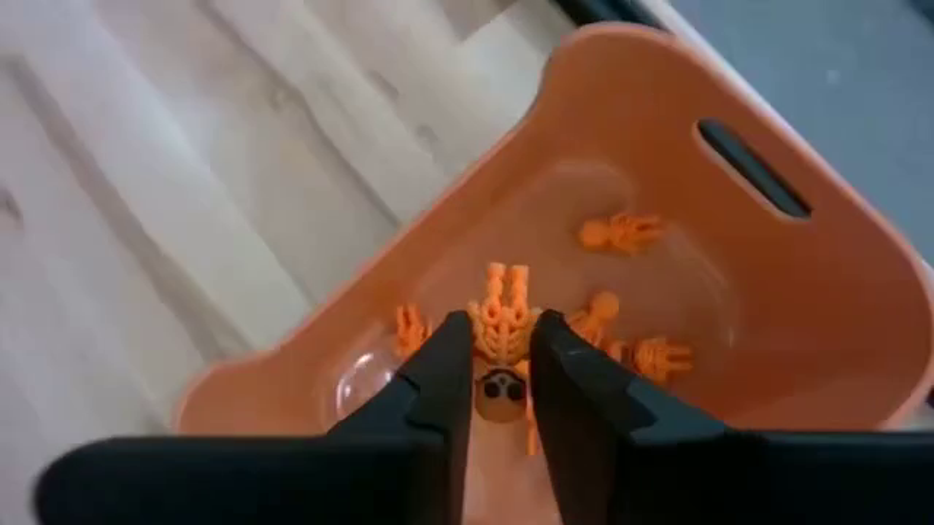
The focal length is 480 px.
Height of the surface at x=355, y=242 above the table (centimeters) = 0.0
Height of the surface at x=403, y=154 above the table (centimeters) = 0.0
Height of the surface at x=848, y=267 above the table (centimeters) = 7.0
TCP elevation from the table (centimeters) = 10.9
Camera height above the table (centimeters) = 22.0
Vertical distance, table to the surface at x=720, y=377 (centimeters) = 1.8
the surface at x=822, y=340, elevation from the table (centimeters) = 5.7
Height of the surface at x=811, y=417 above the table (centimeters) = 6.8
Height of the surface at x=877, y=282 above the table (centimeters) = 7.6
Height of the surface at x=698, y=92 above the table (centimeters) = 7.4
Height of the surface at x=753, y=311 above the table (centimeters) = 2.3
